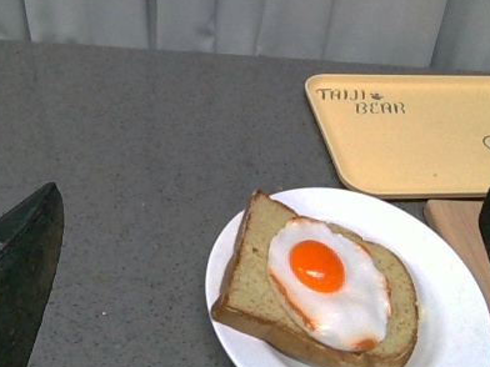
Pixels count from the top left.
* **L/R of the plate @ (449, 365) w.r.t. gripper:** right
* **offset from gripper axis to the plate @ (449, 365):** 14.1 centimetres to the right / 24.3 centimetres down
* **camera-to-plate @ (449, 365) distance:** 32.7 centimetres
